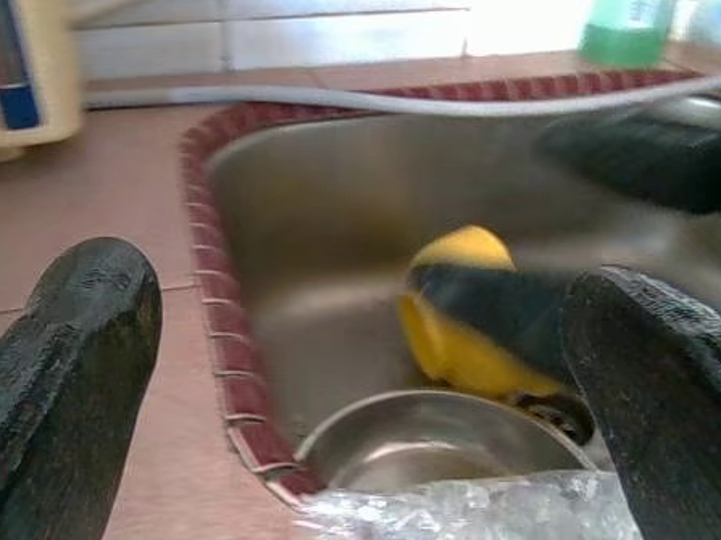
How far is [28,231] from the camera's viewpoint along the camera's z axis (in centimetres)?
27.4

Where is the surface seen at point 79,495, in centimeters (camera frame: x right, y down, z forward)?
(-3.1, 2.5, 6.9)

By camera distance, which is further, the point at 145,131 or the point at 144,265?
the point at 145,131

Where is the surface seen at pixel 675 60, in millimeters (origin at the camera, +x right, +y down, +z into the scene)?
(254, -170, 530)

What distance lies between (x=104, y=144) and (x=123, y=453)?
0.306 meters

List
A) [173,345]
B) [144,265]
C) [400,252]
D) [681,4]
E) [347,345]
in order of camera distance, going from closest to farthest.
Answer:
[144,265] < [173,345] < [347,345] < [400,252] < [681,4]

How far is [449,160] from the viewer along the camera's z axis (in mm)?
462

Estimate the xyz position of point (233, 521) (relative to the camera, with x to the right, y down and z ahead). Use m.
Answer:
(-0.032, 0.063, 0.160)

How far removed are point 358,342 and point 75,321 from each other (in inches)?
14.77

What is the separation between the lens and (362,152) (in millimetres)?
438

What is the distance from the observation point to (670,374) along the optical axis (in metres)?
0.079

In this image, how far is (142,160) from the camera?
0.341 m

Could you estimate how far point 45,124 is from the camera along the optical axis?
295 millimetres

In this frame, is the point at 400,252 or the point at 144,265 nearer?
the point at 144,265

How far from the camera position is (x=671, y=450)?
3.05 inches

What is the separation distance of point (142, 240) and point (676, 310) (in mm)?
233

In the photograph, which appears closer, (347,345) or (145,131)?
(145,131)

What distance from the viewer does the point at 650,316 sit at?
85 millimetres

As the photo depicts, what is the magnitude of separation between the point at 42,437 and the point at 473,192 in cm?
44.3

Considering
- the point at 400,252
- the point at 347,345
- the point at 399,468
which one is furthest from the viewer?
the point at 400,252

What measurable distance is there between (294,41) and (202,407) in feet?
1.155

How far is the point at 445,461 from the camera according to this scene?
1.212 ft

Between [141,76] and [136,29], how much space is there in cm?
3.2
